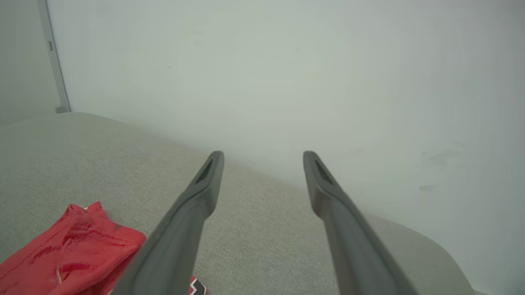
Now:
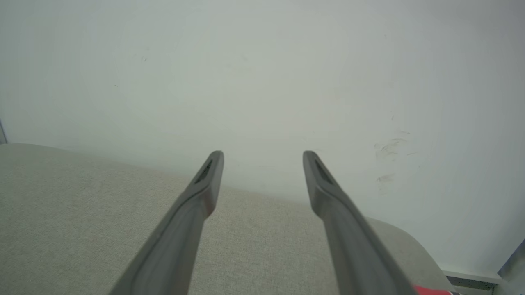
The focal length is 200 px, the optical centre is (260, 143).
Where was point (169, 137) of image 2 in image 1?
[213, 120]
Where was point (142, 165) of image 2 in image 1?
[186, 142]
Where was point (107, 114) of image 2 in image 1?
[159, 93]
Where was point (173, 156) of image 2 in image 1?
[215, 138]
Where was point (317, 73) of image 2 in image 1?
[372, 69]
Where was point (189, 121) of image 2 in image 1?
[234, 107]
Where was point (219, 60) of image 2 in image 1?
[270, 48]
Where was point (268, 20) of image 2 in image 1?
[327, 9]
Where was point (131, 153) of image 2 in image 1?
[177, 130]
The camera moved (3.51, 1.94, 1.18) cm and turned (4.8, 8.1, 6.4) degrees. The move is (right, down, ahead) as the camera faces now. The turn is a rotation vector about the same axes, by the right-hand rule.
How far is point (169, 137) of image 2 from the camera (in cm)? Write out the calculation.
Match in image 1: (213, 120)
Lens distortion: small
With the camera's turn undone = (213, 120) rotated by (-4.8, -8.1, -6.4) degrees = (181, 143)
Disparity in x = 181 - 169 = 12 px
Pixels from centre = 181 - 260 = -79 px
Depth = (focal length · move right - pixels from centre · move ahead) / disparity = (200 · 3.51 - (-79) · 1.18) / 12 = (702 - (-93.22)) / 12 = 795.22 / 12 = 66.3 cm
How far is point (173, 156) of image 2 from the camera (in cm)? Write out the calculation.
Match in image 1: (215, 138)
Lens distortion: small
With the camera's turn undone = (215, 138) rotated by (-4.8, -8.1, -6.4) degrees = (185, 162)
Disparity in x = 185 - 173 = 12 px
Pixels from centre = 185 - 260 = -75 px
Depth = (focal length · move right - pixels from centre · move ahead) / disparity = (200 · 3.51 - (-75) · 1.18) / 12 = (702 - (-88.5)) / 12 = 790.5 / 12 = 65.9 cm
